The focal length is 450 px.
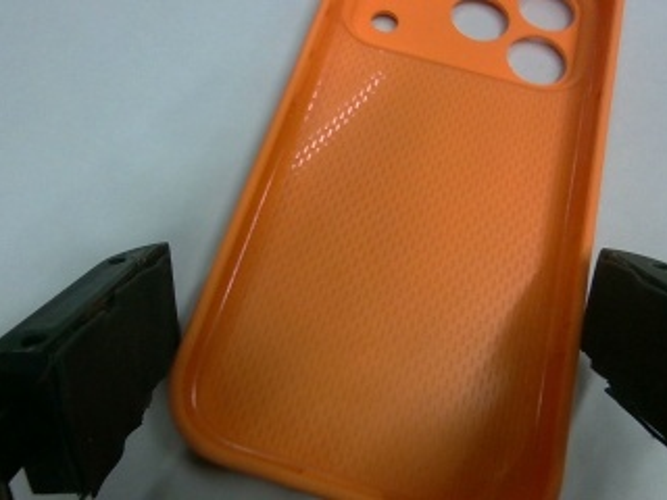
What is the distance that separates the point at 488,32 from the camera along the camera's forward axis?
12.8 centimetres

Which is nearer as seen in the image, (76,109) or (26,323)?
(26,323)

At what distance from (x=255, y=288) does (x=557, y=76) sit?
3.93 inches

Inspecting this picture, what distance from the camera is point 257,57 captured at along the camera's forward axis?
12.5 centimetres

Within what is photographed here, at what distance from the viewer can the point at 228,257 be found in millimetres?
102

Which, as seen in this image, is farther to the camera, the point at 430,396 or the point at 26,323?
the point at 430,396

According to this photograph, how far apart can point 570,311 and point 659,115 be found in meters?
0.069

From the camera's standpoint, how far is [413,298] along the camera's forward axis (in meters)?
0.101

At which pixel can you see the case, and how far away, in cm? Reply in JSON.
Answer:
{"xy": [397, 271], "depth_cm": 10.3}

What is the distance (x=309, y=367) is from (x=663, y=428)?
6.3 centimetres

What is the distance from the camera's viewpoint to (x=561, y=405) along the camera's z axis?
9.2cm

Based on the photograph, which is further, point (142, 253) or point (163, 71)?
point (163, 71)

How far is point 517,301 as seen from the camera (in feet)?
0.334

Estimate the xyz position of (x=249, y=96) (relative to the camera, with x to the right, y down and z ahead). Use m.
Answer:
(-0.022, -0.041, 0.120)

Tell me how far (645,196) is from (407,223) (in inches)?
2.43

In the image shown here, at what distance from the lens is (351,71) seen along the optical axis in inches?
4.76

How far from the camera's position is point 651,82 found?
0.125 m

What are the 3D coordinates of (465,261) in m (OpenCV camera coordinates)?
(0.031, 0.003, 0.105)
